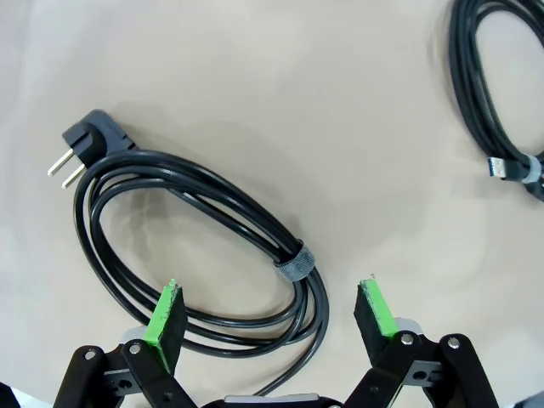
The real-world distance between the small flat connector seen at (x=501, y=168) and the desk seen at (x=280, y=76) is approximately 145 millimeters.
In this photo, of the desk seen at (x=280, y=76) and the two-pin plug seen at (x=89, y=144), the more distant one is the desk.
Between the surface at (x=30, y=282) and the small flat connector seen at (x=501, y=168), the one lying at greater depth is the surface at (x=30, y=282).
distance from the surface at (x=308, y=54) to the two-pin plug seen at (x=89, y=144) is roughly 128 millimeters
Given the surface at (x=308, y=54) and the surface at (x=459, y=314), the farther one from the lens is the surface at (x=459, y=314).
